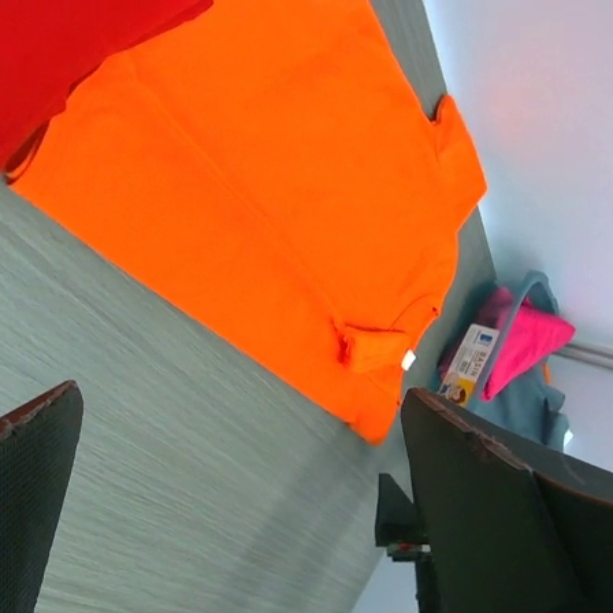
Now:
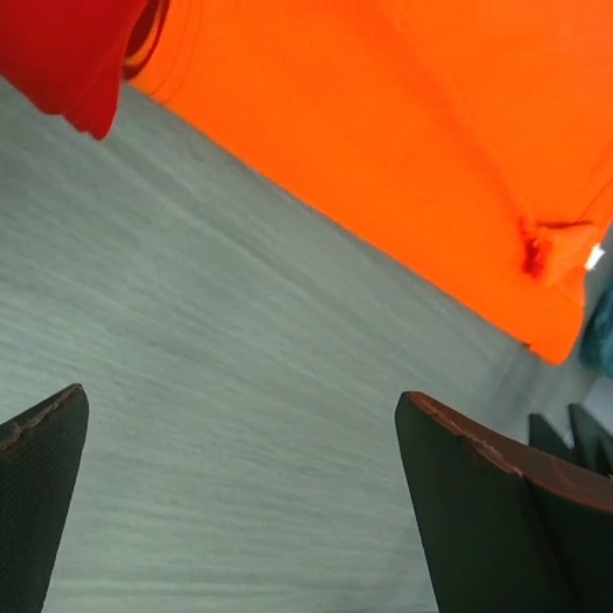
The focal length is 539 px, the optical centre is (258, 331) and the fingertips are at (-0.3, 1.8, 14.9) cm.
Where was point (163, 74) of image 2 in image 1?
[32, 183]
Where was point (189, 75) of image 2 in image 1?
[51, 186]
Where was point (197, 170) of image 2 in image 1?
[56, 247]
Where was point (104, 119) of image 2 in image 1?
out of view
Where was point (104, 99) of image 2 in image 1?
out of view
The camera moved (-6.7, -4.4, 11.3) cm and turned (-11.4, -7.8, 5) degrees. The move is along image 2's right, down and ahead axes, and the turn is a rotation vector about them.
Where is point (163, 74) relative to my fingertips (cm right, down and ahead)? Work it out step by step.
Same point in image 1: (32, 183)
Lens distortion: small
With the camera's turn undone = (32, 183) rotated by (11.4, 7.8, -5) degrees = (84, 89)
Disparity in x = 84 − 163 = -79 px
Pixels from centre = 84 − 258 = -174 px
Depth = (focal length × move right − pixels from centre × move ahead) / disparity = (539 × (-6.7) − (-174) × 11.3) / (-79) = (-3611.3 − (-1966.2)) / (-79) = -1645.1 / (-79) = 20.8 cm
Right of the camera = (x − centre x) × depth / focal length = (163 − 258) × 20.8 / 539 = -3.7 cm
Down from the camera = (y − centre y) × depth / focal length = (74 − 331) × 20.8 / 539 = -9.9 cm
Offset = (right, down, depth) − fingertips = (-3.7, -9.9, 20.8) − (-0.3, 1.8, 14.9) = (-3.4, -11.7, 5.9) cm
Between the fingers? no
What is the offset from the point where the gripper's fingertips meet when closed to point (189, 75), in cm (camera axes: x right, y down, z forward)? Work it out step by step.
Same point in image 1: (51, 186)
Lens distortion: small
With the camera's turn undone = (51, 186) rotated by (11.4, 7.8, -5) degrees = (103, 89)
Disparity in x = 103 − 189 = -86 px
Pixels from centre = 103 − 258 = -155 px
Depth = (focal length × move right − pixels from centre × move ahead) / disparity = (539 × (-6.7) − (-155) × 11.3) / (-86) = (-3611.3 − (-1751.5)) / (-86) = -1859.8 / (-86) = 21.6 cm
Right of the camera = (x − centre x) × depth / focal length = (189 − 258) × 21.6 / 539 = -2.8 cm
Down from the camera = (y − centre y) × depth / focal length = (75 − 331) × 21.6 / 539 = -10.3 cm
Offset = (right, down, depth) − fingertips = (-2.8, -10.3, 21.6) − (-0.3, 1.8, 14.9) = (-2.5, -12.1, 6.7) cm
Between the fingers? no
